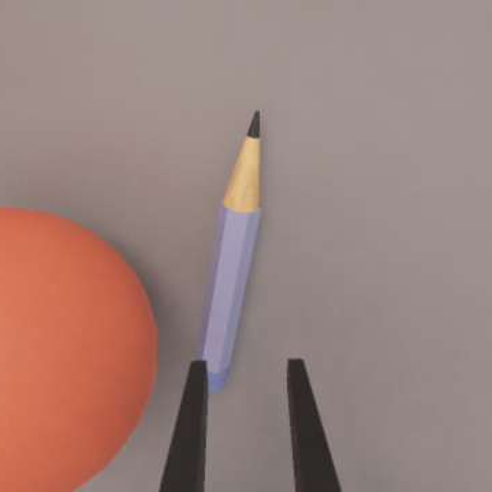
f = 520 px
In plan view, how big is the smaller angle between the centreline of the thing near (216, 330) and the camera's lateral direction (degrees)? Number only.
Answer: 80
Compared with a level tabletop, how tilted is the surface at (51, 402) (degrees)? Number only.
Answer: 50
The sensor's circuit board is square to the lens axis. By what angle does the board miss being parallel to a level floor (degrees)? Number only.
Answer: 29
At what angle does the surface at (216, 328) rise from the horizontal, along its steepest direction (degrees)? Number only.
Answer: 0
